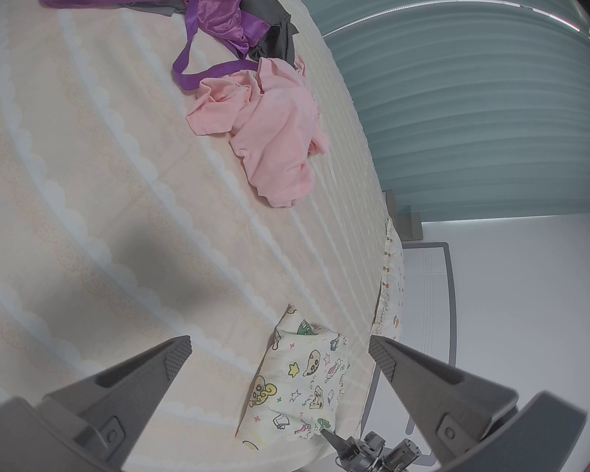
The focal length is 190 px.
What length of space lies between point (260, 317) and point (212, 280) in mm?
91

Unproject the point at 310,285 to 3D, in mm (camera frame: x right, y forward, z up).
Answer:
(28, 346, -91)

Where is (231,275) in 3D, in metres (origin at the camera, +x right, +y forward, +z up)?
(-0.073, 0.207, -0.045)

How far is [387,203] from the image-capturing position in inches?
61.56

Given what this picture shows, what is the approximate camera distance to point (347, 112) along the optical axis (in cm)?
77.0

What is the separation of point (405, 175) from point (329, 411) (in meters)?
1.619

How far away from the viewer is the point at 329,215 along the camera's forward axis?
44.5 cm

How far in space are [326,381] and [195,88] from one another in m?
0.509

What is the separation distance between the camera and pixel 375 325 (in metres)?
0.763

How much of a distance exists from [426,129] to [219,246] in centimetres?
153.6

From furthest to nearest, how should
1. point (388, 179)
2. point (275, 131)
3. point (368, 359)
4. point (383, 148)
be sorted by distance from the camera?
point (388, 179), point (383, 148), point (368, 359), point (275, 131)

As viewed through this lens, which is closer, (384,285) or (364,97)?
(384,285)

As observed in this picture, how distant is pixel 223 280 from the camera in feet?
0.647

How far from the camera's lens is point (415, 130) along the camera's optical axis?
1.125 meters

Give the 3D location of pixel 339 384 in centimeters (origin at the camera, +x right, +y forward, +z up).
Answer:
(11.1, 36.9, -34.6)

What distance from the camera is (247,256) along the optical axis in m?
0.231

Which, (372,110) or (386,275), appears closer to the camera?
(386,275)

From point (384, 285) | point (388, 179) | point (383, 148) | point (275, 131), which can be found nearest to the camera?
point (275, 131)

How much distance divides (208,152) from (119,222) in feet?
0.400

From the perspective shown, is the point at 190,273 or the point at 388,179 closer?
the point at 190,273

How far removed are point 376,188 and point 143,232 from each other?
1131 millimetres

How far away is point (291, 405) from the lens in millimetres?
210

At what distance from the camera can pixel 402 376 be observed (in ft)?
0.202
